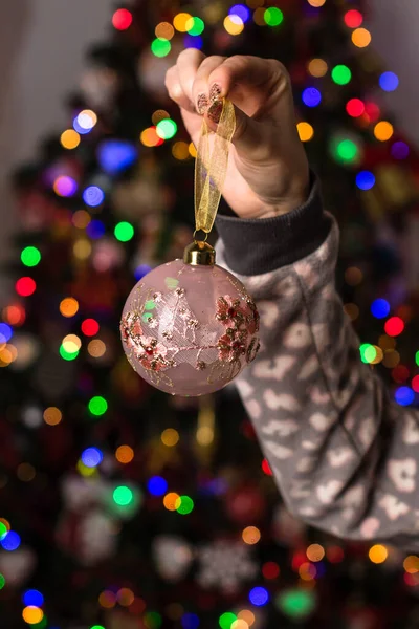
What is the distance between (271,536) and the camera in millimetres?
2191

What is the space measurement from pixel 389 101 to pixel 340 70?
68 centimetres

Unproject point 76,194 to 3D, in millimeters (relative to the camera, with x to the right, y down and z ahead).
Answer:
(-371, -336, 2141)

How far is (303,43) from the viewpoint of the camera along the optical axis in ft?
7.02

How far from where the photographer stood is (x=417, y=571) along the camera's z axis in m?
2.26

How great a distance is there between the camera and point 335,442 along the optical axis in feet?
2.70

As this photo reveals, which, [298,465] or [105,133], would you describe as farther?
[105,133]

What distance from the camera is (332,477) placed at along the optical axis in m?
0.83

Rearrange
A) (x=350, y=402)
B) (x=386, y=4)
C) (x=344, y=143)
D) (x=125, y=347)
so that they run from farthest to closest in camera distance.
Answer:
(x=386, y=4) > (x=344, y=143) > (x=350, y=402) > (x=125, y=347)

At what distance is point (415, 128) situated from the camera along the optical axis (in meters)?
2.72

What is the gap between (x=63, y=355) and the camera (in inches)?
84.0

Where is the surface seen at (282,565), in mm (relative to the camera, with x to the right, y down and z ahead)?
(211, 726, 2215)

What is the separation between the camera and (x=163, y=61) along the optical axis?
2.06m

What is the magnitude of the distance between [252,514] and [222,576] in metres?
0.20

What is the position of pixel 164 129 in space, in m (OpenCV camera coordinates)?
(-0.12, -0.50, 2.06)

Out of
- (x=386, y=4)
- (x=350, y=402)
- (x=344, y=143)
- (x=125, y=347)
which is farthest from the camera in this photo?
(x=386, y=4)

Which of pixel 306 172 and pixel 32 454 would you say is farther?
pixel 32 454

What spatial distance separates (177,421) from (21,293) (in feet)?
1.89

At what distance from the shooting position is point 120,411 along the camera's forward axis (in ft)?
7.07

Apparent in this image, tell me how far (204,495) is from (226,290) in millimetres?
1655

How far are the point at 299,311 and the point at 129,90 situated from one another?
1523 mm

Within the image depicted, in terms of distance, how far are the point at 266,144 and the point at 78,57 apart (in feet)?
7.64
